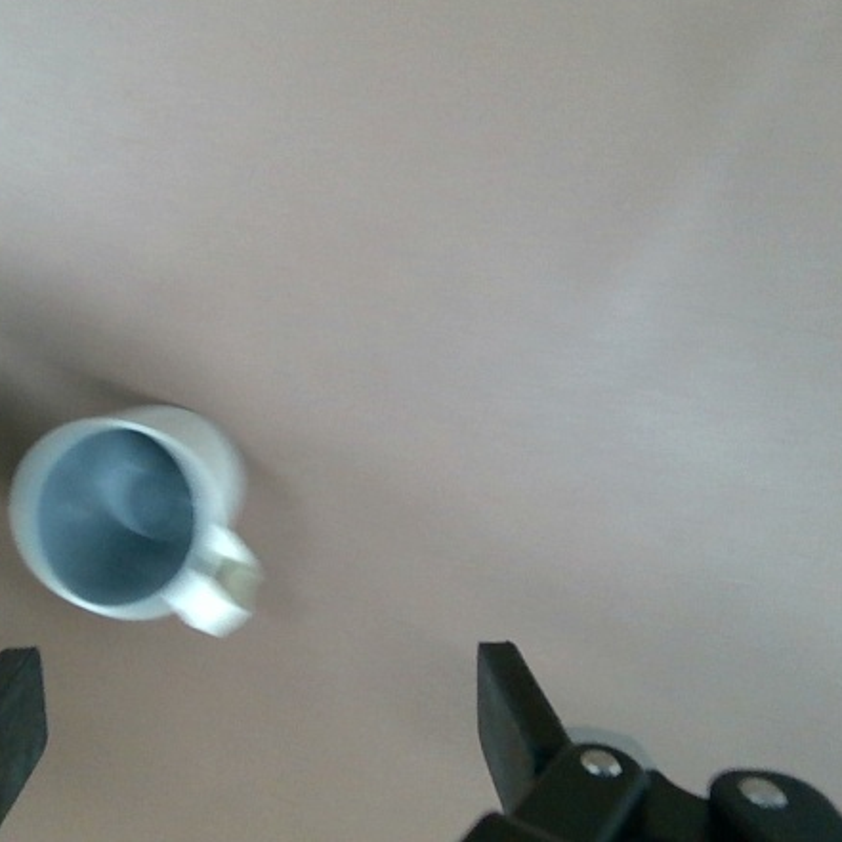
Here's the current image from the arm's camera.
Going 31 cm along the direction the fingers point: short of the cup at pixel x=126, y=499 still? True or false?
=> false
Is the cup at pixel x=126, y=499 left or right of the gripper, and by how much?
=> 8 cm to the left.
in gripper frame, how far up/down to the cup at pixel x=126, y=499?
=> 2 cm down.
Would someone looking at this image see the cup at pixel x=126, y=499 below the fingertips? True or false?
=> False.
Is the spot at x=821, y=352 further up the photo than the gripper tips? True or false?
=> True.
